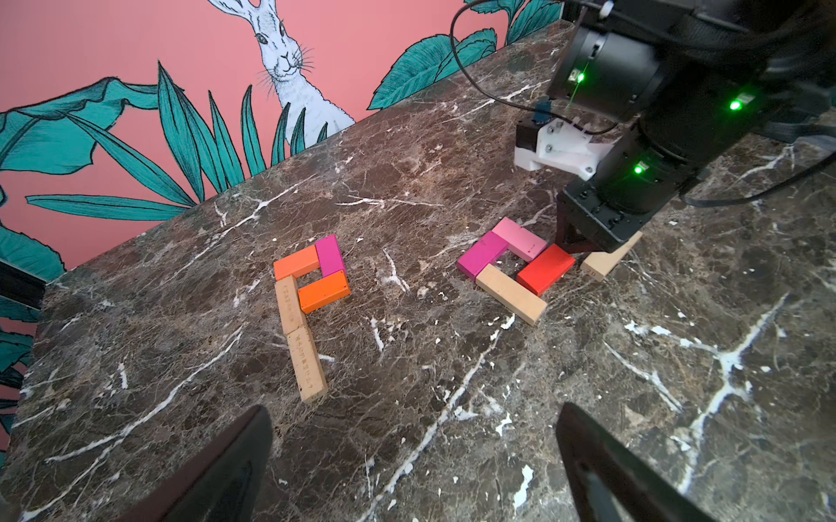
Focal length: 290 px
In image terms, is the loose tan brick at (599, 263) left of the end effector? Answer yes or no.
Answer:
no
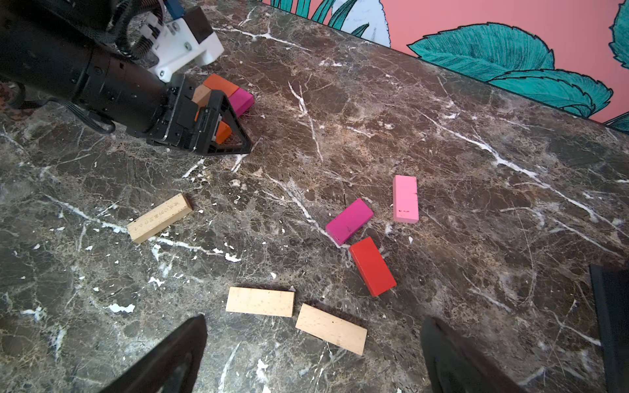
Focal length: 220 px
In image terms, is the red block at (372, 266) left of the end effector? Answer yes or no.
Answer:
no
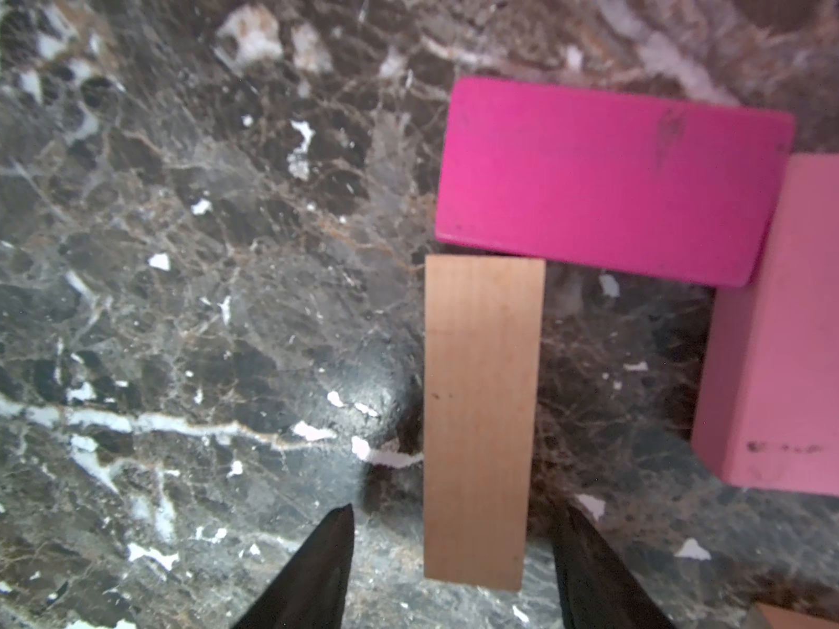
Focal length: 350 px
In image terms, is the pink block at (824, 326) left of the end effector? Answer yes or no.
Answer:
no
